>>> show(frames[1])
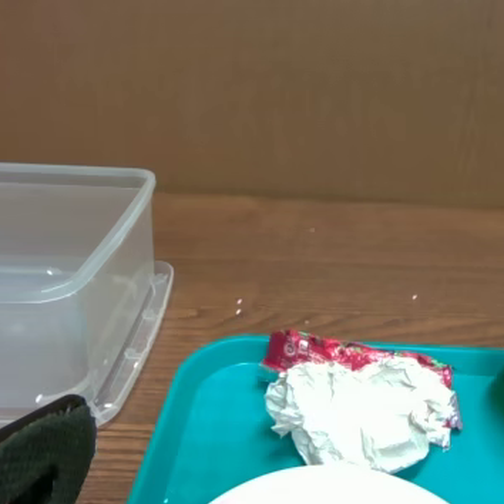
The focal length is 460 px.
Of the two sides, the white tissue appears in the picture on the right.
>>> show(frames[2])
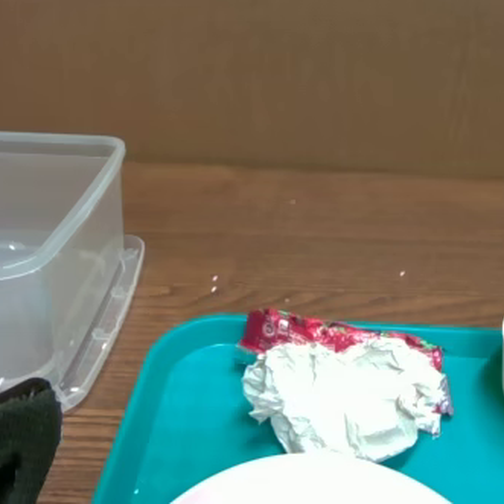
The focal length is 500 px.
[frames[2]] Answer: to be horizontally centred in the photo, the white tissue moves left.
